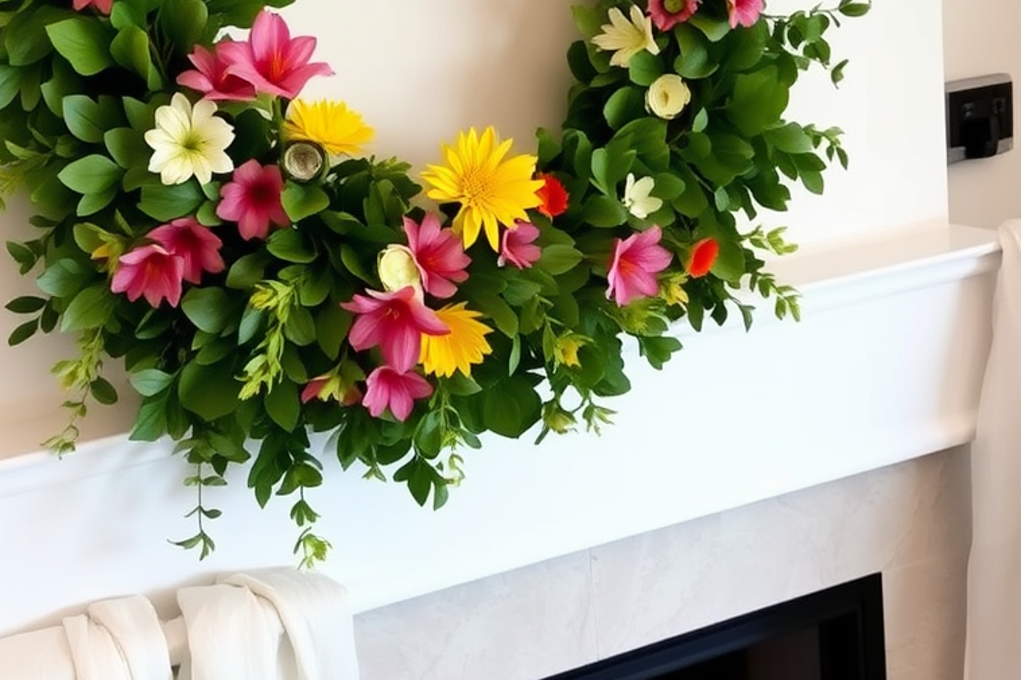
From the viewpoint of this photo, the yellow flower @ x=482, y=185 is 1.7 m away.
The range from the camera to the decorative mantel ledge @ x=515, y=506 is 1.9 m.
